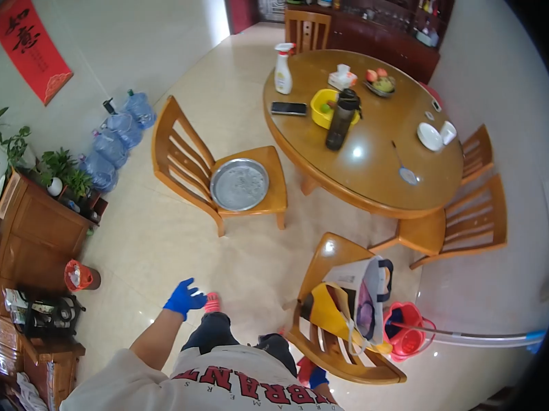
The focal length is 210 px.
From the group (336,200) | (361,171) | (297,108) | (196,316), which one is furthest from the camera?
(336,200)

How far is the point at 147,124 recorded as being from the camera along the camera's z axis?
178.6 centimetres

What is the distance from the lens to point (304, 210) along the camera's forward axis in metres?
1.526

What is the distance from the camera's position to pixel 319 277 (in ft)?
3.137

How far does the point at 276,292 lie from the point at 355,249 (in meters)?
0.588

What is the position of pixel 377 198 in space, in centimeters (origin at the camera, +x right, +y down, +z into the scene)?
(43.4, -2.6, 81.3)

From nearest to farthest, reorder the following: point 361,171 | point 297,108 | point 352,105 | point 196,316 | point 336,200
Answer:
point 352,105 → point 361,171 → point 297,108 → point 196,316 → point 336,200

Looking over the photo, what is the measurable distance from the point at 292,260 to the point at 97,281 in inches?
64.76

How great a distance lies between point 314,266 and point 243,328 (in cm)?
67.9

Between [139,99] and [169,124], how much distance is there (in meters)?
1.426

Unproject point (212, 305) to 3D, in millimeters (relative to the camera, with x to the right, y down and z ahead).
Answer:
(-391, 662, 1228)

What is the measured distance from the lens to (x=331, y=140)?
0.785m

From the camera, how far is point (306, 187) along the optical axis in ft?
5.210

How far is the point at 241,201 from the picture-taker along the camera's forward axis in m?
1.044

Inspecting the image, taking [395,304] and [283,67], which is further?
[395,304]

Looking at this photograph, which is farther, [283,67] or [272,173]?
[272,173]

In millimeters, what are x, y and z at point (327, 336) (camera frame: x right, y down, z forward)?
(218, 502, 684)

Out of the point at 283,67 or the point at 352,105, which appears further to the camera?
the point at 283,67

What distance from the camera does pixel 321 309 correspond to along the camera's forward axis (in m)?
0.643

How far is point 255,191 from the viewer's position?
3.506 feet

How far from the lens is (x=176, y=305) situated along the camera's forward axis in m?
0.458

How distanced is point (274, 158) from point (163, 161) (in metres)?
0.645

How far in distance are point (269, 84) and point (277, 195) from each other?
595mm
